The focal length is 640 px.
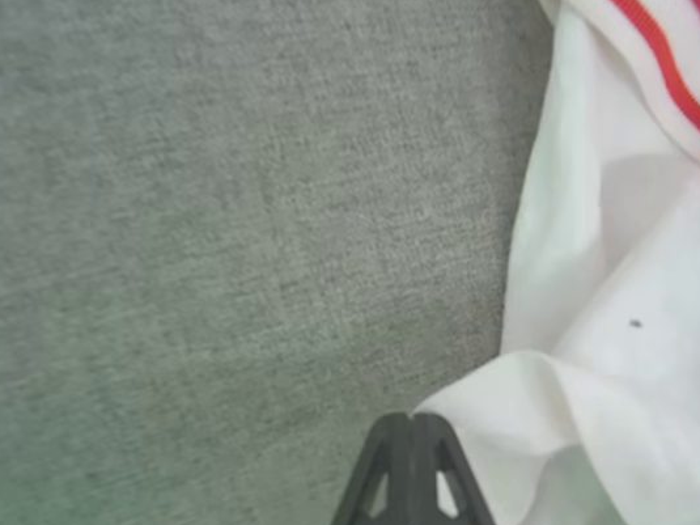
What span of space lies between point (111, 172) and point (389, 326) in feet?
0.167

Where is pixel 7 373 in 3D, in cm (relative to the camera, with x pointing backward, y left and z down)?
(-9.8, 5.0, 1.7)

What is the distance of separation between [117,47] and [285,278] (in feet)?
0.139

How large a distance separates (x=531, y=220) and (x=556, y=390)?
3.5 cm

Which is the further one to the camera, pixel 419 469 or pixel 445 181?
pixel 445 181

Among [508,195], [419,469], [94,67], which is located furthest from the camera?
[508,195]

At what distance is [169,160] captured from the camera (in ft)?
0.352

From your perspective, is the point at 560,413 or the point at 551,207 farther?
the point at 551,207

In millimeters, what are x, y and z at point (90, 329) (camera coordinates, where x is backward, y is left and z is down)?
(-102, 39, 10)

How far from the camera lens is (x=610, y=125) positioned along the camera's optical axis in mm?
120

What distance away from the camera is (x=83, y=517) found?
9.9 centimetres

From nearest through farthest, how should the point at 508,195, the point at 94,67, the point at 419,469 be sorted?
the point at 419,469, the point at 94,67, the point at 508,195

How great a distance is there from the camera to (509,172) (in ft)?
0.415

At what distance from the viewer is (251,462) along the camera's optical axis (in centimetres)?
10.8

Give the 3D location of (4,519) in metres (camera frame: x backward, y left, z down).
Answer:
(-0.096, 0.052, 0.038)

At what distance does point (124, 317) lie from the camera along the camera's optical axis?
103 mm

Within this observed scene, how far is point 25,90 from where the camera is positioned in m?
0.102

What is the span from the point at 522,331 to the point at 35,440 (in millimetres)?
83

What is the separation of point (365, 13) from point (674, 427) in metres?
0.089

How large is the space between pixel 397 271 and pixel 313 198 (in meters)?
0.019

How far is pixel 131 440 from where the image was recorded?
0.102 meters

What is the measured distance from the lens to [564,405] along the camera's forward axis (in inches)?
3.86
